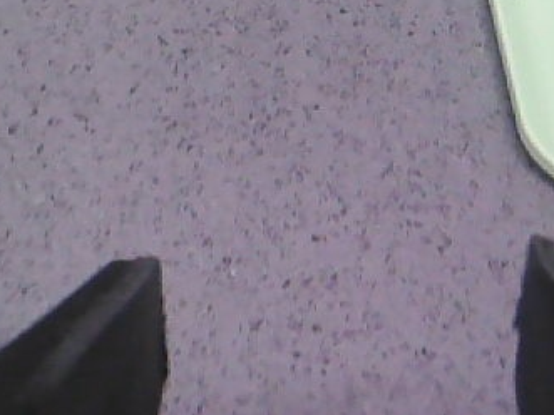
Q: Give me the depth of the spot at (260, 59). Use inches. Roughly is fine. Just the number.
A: 13
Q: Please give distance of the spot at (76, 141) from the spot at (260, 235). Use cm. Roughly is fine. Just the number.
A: 8
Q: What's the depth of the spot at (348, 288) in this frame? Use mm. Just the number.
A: 278
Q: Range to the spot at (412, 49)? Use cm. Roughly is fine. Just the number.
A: 34
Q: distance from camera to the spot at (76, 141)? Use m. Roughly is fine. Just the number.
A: 0.30
